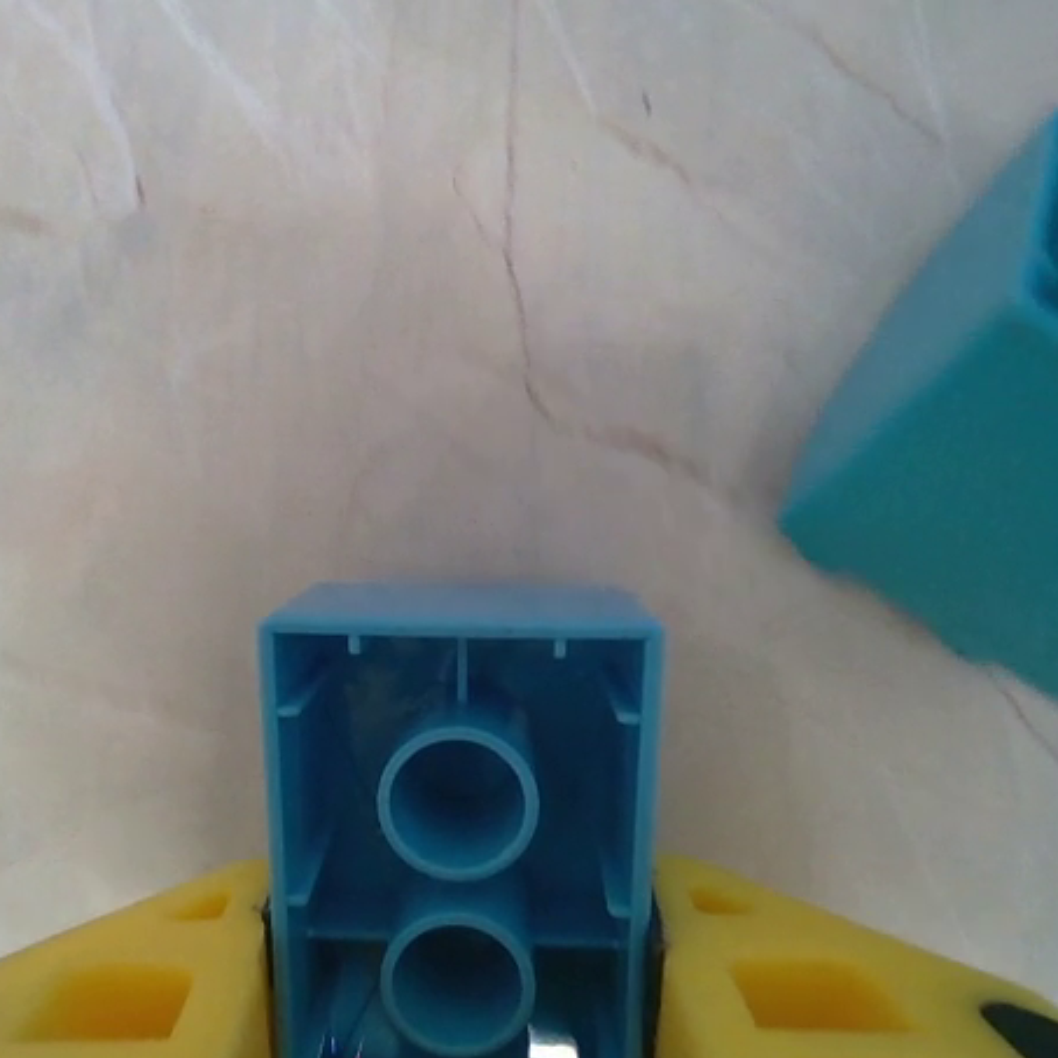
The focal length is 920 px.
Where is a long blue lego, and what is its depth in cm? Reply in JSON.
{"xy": [463, 734], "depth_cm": 7.2}
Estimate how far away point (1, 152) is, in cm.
9.8
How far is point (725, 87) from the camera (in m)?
0.088
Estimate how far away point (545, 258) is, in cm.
9.2
